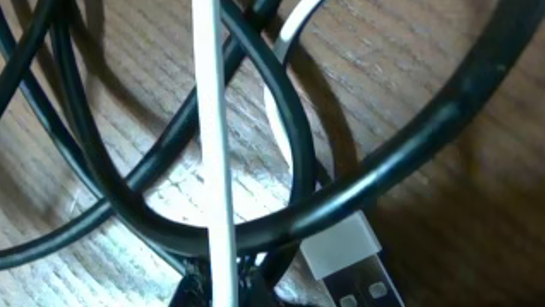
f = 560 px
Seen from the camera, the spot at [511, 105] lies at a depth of 10.2 centimetres.
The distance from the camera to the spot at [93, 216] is 12.4 centimetres.
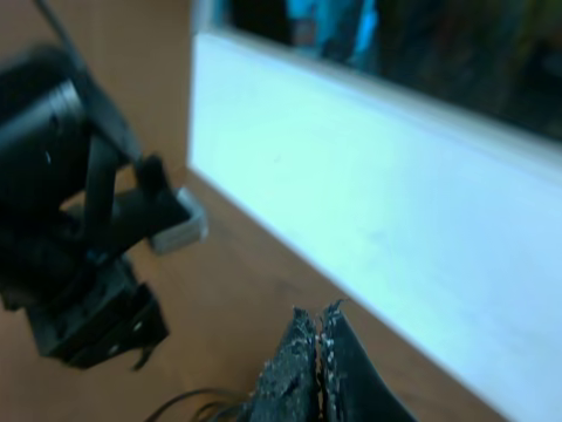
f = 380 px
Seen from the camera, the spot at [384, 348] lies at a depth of 62.0 centimetres.
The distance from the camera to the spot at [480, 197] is 50.4 centimetres.
